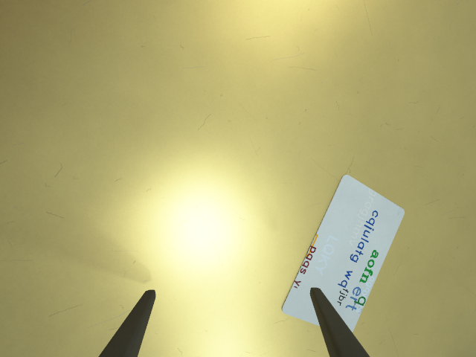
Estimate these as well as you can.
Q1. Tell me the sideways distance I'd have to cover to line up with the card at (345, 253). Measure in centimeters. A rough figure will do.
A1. Right 7 centimeters

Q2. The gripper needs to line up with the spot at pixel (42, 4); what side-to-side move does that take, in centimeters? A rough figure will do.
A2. Left 7 centimeters

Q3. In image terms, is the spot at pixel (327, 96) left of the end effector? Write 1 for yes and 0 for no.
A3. 0

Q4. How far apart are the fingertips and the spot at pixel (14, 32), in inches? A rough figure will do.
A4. 5 inches

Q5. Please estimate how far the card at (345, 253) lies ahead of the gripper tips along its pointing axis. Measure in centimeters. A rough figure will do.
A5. 4 centimeters

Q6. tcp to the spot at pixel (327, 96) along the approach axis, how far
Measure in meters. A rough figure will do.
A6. 0.06 meters

